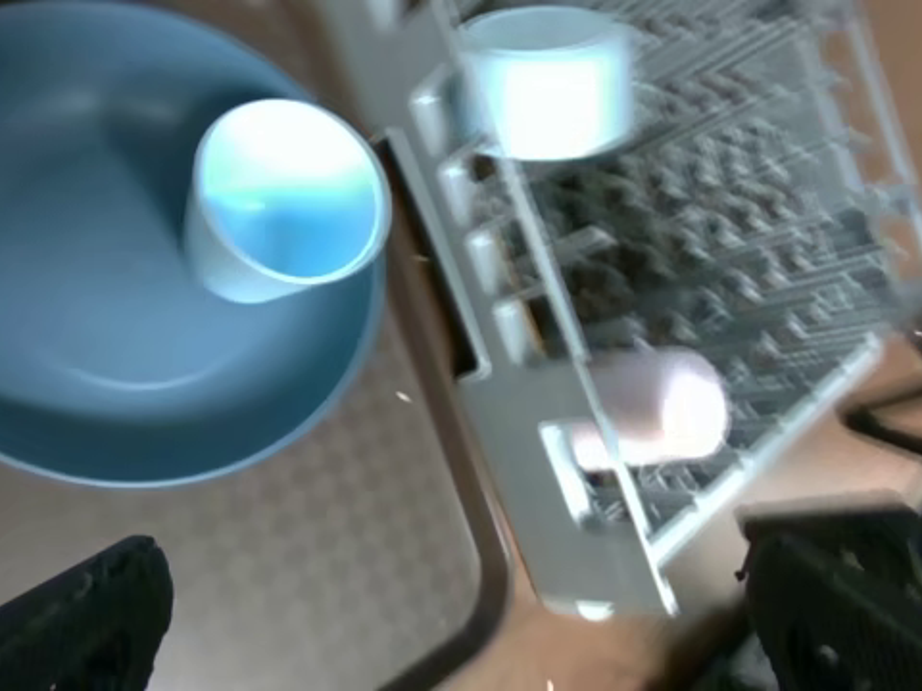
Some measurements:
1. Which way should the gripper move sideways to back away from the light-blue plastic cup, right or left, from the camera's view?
Right.
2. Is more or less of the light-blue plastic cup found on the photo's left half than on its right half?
More.
